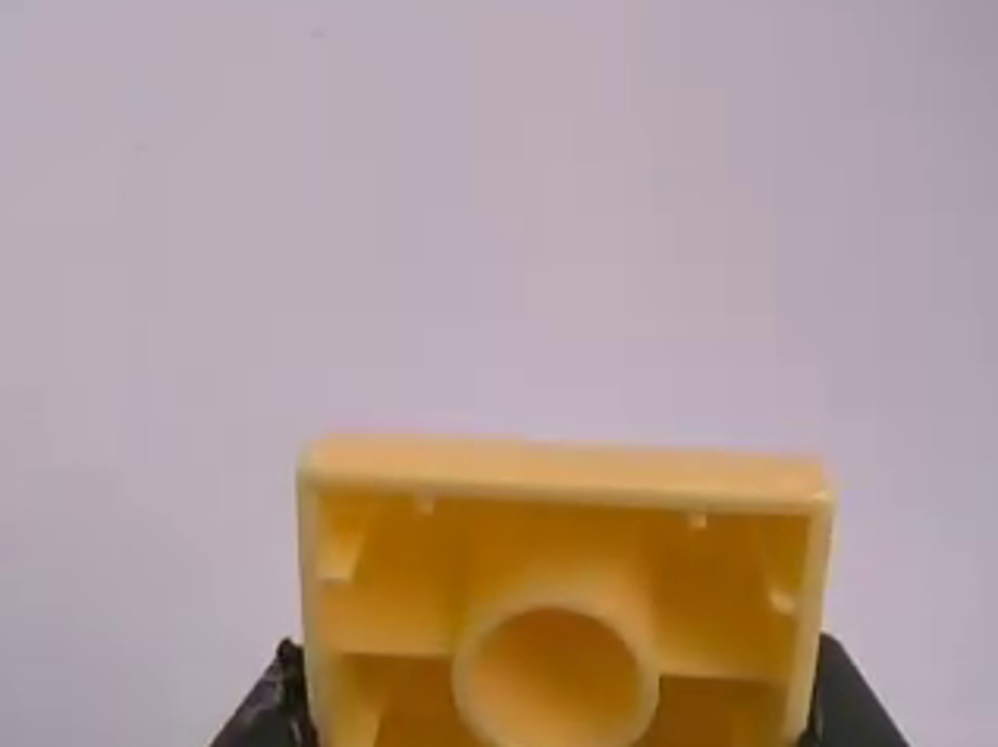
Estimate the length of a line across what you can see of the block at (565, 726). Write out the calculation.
Physical span ≈ 3.1 cm
Edges: (318, 726), (801, 726)
Span in the image = 801 − 318 = 483 px
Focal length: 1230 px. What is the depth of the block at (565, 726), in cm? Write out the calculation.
Depth = focal length × physical span / span in the image = 1230 × 3.1 / 483 = 7.9 cm
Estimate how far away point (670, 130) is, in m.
0.32
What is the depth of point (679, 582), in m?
0.08
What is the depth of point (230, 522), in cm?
25.4
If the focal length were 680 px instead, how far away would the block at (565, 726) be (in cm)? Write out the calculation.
Depth = focal length × physical span / span in the image = 680 × 3.1 / 483 = 4.4 cm
